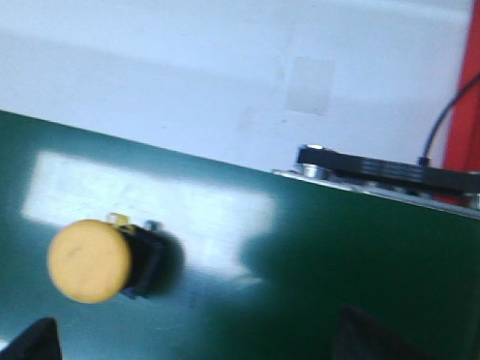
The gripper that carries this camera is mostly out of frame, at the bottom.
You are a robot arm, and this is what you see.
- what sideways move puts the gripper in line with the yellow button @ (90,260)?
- For the yellow button @ (90,260): 42 millimeters left.
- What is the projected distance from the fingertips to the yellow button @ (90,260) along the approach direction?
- 64 millimeters in the pointing direction.
